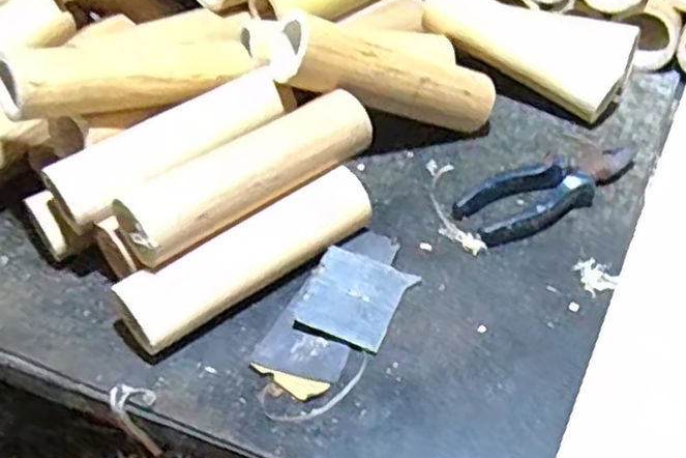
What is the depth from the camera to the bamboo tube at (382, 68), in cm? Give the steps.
Edges: (273, 40), (495, 102)
Physical span parallel to the image plane ≈ 18.0 cm
Span in pixels = √((495 - 273)² + (102 - 40)²) = 230 px
Focal length ≈ 730 px
Depth = focal length · physical span / span in pixels = 730 · 18.0 / 230 = 57.1 cm
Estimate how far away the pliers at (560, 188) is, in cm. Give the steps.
Edges: (456, 220), (633, 149)
Physical span parallel to the image plane ≈ 14.4 cm
Span in pixels = √((633 - 456)² + (220 - 149)²) = 191 px
Depth = focal length · physical span / span in pixels = 730 · 14.4 / 191 = 55.0 cm
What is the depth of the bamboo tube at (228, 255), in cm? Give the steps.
Edges: (125, 326), (362, 184)
Physical span parallel to the image plane ≈ 18.6 cm
Span in pixels = √((362 - 125)² + (326 - 184)²) = 276 px
Depth = focal length · physical span / span in pixels = 730 · 18.6 / 276 = 49.2 cm
